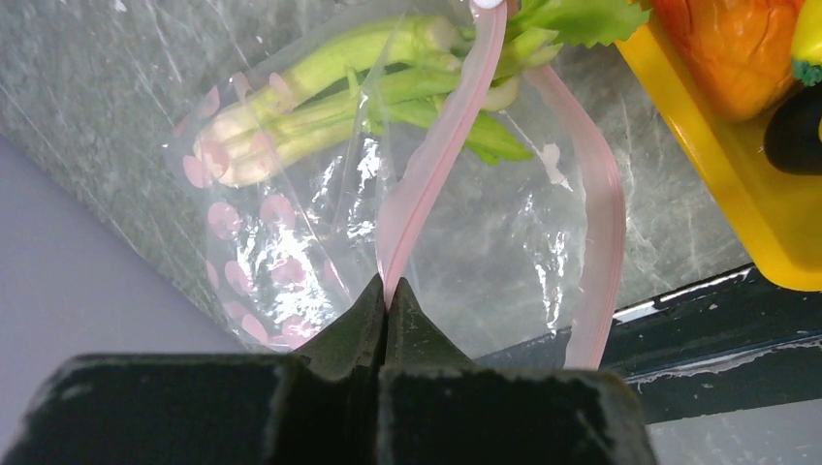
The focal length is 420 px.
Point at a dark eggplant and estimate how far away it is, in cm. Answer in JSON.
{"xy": [796, 131], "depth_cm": 17.8}
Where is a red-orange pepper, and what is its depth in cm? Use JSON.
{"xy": [738, 40], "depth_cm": 16.0}
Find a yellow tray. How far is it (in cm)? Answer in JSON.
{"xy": [718, 165], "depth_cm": 17.5}
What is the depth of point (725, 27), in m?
0.160
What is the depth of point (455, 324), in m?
0.389
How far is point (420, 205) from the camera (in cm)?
12.8
